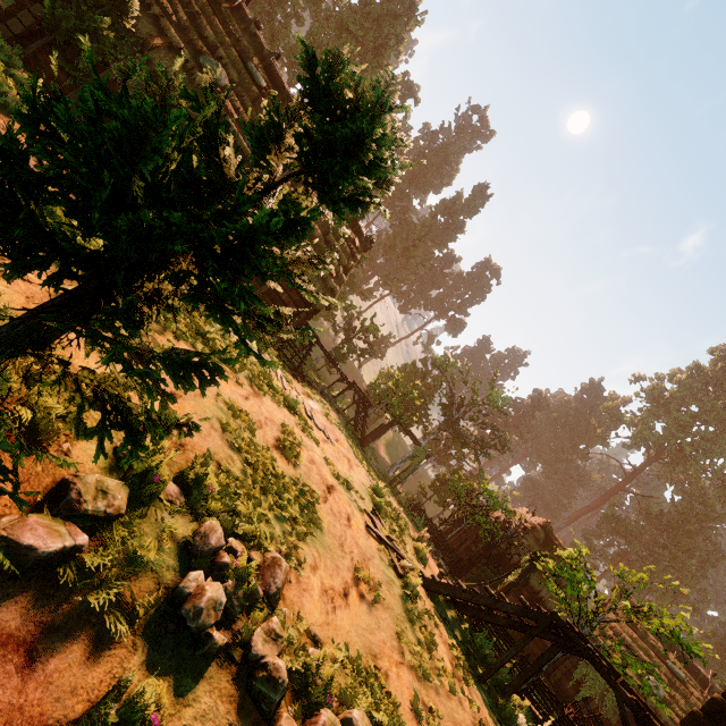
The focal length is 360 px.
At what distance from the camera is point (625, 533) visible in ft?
157

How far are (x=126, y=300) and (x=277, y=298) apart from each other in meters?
14.8

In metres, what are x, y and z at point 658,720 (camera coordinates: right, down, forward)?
(5.66, 6.86, 6.96)

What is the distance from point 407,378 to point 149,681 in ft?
143

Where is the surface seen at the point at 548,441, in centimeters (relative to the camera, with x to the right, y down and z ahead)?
(3248, 1380, 6356)

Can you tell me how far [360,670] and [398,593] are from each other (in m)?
2.77

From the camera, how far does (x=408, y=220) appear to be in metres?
52.8

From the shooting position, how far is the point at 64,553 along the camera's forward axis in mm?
2730

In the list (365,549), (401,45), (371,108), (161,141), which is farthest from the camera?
(401,45)

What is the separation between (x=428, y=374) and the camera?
143 feet

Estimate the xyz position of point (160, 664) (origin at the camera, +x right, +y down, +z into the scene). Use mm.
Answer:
(-1636, 2434, 2934)

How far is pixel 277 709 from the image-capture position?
3488mm

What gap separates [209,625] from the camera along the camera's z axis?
324 centimetres

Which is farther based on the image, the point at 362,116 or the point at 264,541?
the point at 264,541

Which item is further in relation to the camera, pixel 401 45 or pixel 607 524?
pixel 607 524

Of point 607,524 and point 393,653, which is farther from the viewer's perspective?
point 607,524

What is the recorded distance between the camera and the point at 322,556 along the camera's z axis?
6.24m

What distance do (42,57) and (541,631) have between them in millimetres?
19819

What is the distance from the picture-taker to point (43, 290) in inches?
178

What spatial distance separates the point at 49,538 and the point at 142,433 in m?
1.18

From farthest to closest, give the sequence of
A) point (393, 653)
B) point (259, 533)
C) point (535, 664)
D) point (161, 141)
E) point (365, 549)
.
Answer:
point (535, 664)
point (365, 549)
point (393, 653)
point (259, 533)
point (161, 141)

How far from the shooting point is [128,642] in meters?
2.87

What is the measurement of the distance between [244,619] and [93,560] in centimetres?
152
